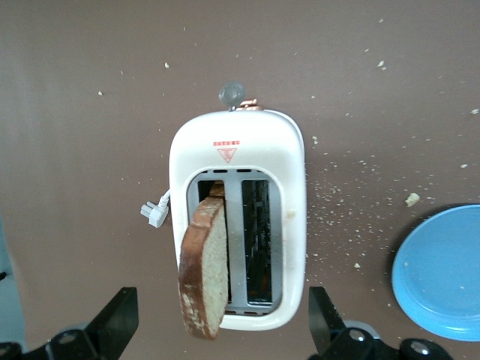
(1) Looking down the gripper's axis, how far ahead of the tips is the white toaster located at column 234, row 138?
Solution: Approximately 9.8 centimetres.
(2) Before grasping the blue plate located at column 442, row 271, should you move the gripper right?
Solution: Yes.
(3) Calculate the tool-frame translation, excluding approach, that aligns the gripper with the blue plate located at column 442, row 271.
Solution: Right 29.2 centimetres, down 8.2 centimetres.
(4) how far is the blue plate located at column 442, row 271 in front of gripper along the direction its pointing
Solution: Approximately 23.5 centimetres.
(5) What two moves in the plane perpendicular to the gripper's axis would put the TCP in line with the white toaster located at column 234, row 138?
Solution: Right 0.3 centimetres, up 9.3 centimetres.
